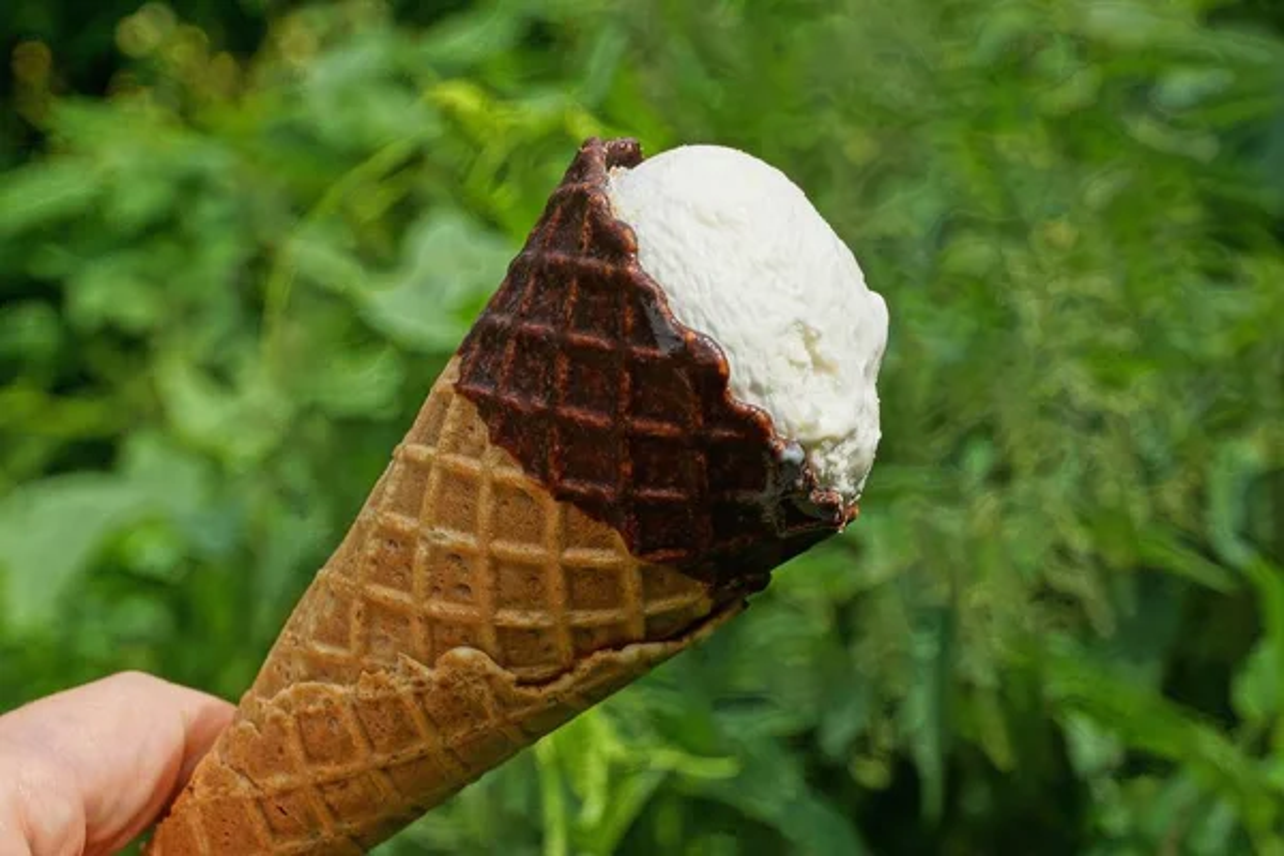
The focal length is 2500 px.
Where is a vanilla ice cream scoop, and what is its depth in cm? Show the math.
Location: (767, 296)
Edge pixels: (664, 155), (874, 454)
Apparent span = sqrt((874 - 664)^2 + (454 - 155)^2) = 365 px
Actual span: about 5.5 cm
Depth = focal length * actual span / apparent span = 2500 * 5.5 / 365 = 37.7 cm
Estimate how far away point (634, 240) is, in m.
0.37
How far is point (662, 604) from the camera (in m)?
0.39
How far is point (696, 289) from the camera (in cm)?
37.0
